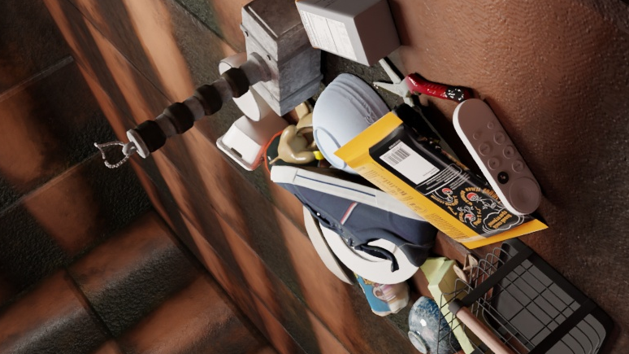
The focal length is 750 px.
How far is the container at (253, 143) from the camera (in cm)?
129.1
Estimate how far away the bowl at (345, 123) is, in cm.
102.2
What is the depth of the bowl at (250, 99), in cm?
122.6
